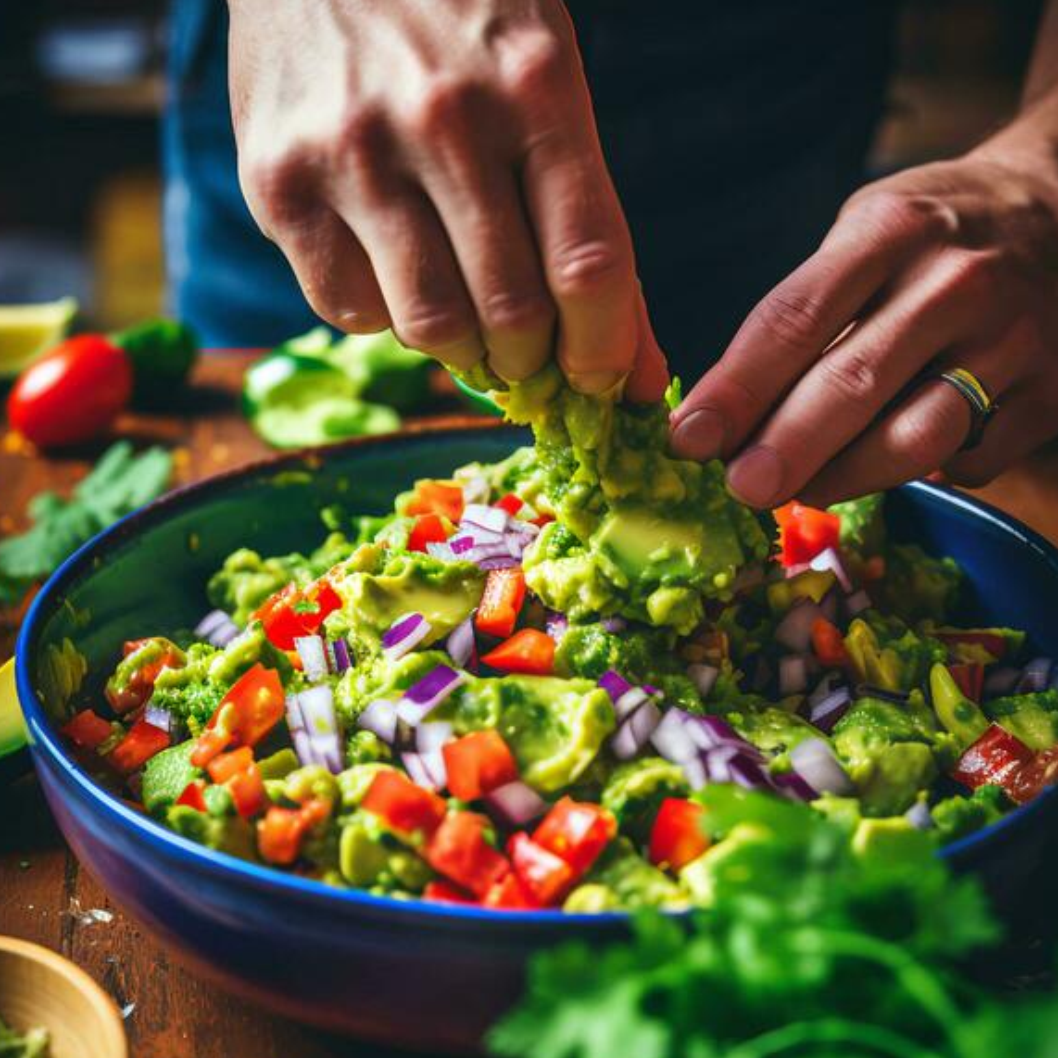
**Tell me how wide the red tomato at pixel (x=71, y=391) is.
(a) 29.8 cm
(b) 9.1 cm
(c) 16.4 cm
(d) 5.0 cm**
d

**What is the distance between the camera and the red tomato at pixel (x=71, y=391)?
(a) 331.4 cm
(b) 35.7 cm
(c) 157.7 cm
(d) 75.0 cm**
d

